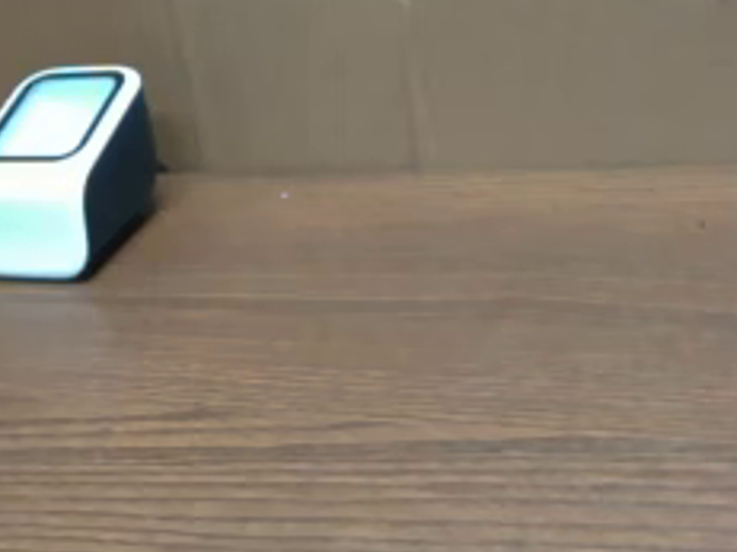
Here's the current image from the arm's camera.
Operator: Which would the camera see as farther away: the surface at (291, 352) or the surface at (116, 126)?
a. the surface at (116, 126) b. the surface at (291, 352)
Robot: a
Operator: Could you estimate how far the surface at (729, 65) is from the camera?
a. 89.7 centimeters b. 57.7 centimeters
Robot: b
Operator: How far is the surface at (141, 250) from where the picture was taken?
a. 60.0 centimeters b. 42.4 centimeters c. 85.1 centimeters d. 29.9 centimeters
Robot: a
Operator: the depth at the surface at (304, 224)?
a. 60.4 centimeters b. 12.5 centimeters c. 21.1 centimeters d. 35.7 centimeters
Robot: a
